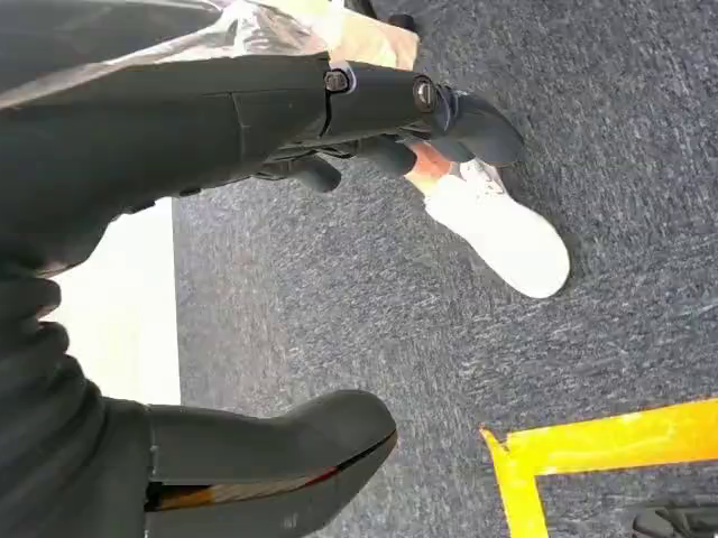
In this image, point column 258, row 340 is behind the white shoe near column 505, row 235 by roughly 568 millimeters.
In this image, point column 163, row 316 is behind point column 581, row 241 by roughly 993 millimeters.
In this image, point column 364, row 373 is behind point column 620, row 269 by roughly 342 millimeters.
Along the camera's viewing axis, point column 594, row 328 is 587 millimeters out.
